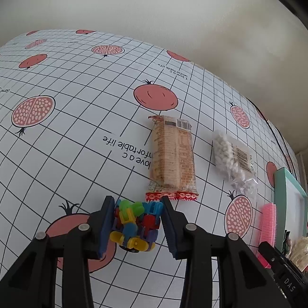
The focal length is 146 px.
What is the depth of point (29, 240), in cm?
10.2
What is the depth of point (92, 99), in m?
0.18
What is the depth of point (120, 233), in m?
0.10
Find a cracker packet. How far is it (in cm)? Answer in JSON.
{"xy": [172, 154], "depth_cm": 14.1}
